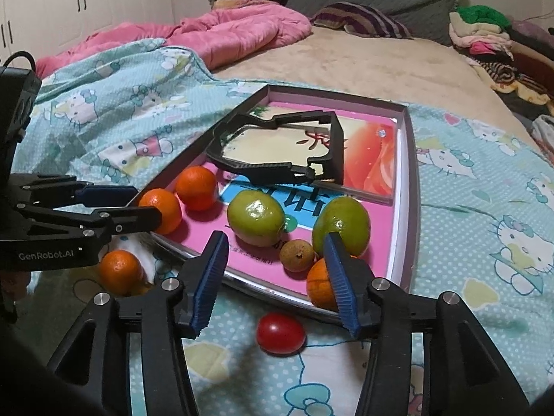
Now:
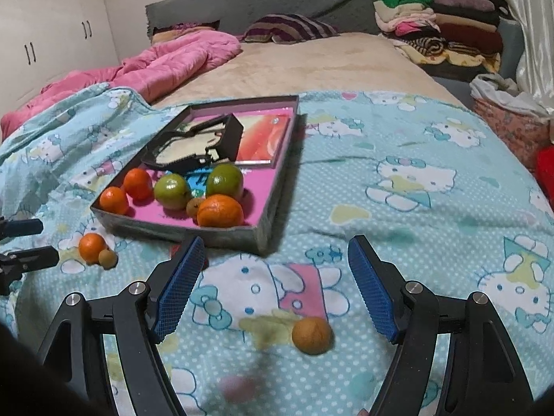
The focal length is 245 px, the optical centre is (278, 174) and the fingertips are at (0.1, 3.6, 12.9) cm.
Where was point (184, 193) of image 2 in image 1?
[280, 228]
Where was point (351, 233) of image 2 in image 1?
[481, 319]
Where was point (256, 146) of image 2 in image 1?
[367, 167]
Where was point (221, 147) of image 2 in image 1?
[330, 163]
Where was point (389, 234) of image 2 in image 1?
[510, 323]
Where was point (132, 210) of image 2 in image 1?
[185, 224]
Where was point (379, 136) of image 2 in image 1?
[490, 184]
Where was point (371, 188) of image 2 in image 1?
[499, 261]
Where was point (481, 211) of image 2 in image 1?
out of view
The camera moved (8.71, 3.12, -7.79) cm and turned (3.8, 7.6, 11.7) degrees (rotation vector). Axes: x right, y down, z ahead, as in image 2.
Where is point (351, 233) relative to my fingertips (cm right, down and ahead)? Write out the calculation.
Same point in image 1: (481, 319)
Lens distortion: too large to triangulate
Depth ≈ 19.4 cm
Right of the camera ≈ 6.1 cm
Down from the camera ≈ 4.9 cm
Offset = (right, down, depth) − fingertips = (6.1, 4.9, 19.4) − (0.1, 3.6, 12.9) = (6.0, 1.3, 6.5) cm
Is that point where the fingertips would close? no
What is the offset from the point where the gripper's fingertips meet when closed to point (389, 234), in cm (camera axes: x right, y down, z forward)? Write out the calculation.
Same point in image 1: (510, 323)
Lens distortion: too large to triangulate
Depth ≈ 18.5 cm
Right of the camera ≈ 9.3 cm
Down from the camera ≈ 5.0 cm
Offset = (right, down, depth) − fingertips = (9.3, 5.0, 18.5) − (0.1, 3.6, 12.9) = (9.2, 1.4, 5.6) cm
Is that point where the fingertips would close? no
